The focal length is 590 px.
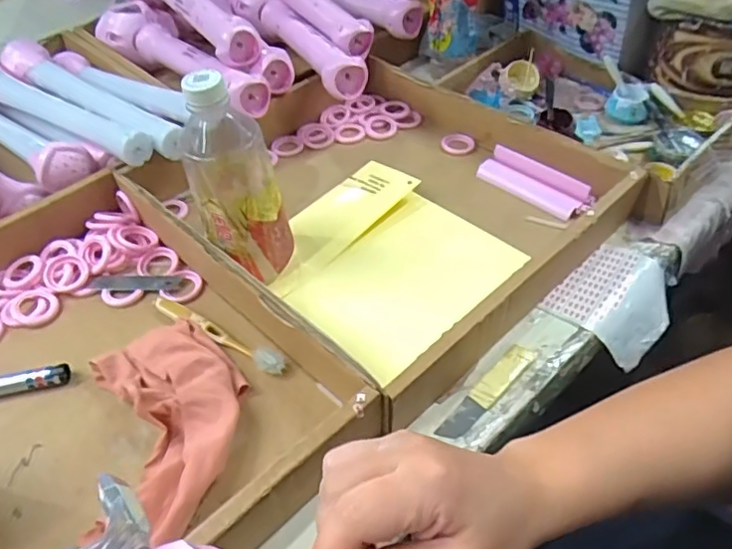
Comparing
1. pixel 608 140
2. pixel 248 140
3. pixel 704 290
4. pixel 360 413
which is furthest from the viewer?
pixel 704 290

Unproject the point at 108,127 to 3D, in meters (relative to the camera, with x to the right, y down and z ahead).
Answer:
(-0.255, -0.146, 0.588)

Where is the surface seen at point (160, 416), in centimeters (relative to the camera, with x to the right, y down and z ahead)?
(-14.4, 10.0, 41.5)

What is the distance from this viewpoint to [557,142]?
0.60 m

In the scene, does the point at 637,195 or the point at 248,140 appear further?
the point at 637,195

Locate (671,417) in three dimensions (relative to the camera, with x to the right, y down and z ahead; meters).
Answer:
(0.175, 0.082, 0.339)

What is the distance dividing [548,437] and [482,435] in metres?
0.10

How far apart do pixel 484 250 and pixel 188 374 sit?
0.954ft

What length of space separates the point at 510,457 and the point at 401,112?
1.631ft

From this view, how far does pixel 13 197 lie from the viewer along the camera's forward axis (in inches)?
21.81

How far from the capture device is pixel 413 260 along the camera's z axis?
555 mm

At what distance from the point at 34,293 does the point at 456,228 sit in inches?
15.35

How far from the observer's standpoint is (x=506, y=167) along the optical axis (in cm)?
62.5

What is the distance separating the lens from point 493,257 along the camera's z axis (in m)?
0.55

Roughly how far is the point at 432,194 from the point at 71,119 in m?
0.38

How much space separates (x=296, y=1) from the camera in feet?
2.42

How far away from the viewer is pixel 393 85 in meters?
0.72

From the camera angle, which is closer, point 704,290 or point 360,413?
point 360,413

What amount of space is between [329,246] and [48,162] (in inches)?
10.91

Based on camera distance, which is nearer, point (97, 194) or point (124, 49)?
point (97, 194)

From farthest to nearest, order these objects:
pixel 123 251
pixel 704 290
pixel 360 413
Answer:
pixel 704 290 → pixel 123 251 → pixel 360 413

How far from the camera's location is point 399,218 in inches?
22.79

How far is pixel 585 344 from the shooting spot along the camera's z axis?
0.48 m
